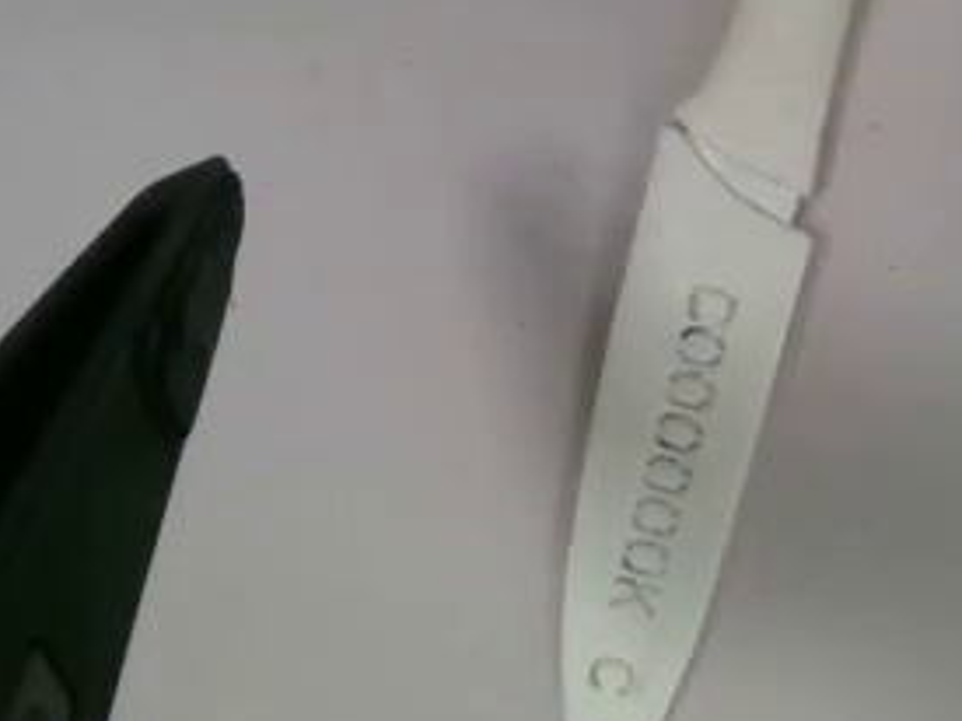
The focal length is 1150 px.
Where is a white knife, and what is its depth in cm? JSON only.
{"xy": [722, 246], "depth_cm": 17.7}
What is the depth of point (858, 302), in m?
0.180
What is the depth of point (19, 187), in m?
0.187
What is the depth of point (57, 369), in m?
0.090
